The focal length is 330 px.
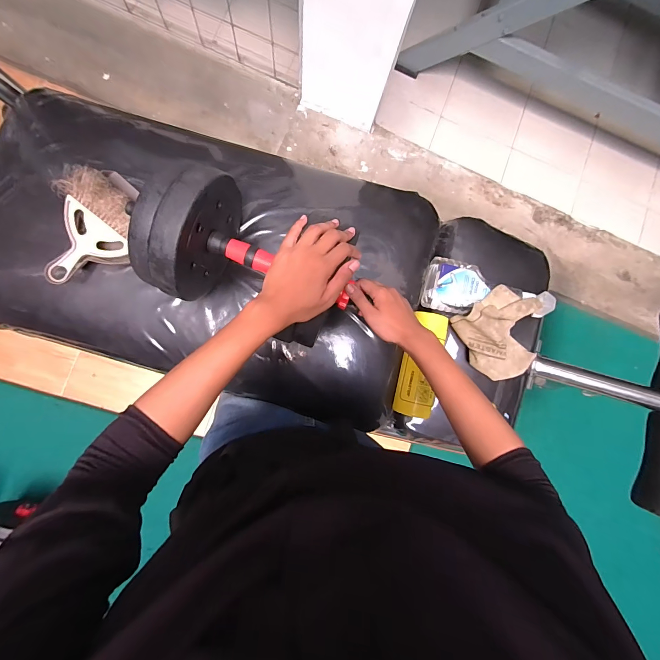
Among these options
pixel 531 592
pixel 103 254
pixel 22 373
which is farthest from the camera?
pixel 22 373

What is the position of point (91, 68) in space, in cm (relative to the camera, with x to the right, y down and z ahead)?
(-83.2, -91.3, 111.1)

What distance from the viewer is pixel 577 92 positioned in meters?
1.547

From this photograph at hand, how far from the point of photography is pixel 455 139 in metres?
1.575

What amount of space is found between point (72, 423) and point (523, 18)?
2.155m

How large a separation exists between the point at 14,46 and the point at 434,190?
5.241 feet

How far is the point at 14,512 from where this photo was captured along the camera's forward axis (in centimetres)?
102.3

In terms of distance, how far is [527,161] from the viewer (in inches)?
63.38

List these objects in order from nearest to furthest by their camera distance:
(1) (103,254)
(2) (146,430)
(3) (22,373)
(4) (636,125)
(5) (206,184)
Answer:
(2) (146,430)
(5) (206,184)
(1) (103,254)
(3) (22,373)
(4) (636,125)

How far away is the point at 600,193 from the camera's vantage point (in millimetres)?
1628

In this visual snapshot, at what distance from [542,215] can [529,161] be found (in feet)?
1.692

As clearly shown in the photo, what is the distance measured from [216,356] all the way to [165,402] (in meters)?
0.062

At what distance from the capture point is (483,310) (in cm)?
57.8

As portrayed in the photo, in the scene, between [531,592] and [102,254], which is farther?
[102,254]

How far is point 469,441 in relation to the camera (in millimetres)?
384

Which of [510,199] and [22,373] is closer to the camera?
[22,373]

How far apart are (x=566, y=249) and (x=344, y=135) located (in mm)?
985

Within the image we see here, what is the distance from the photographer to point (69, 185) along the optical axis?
1.656 ft

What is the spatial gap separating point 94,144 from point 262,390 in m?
0.556

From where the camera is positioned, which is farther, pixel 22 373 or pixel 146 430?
pixel 22 373

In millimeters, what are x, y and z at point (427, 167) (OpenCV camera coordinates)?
(372, -625, 1242)

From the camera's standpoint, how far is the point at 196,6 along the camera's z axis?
131.1 centimetres

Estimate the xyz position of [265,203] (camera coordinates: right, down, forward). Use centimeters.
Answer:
(-11.7, -23.0, 58.8)
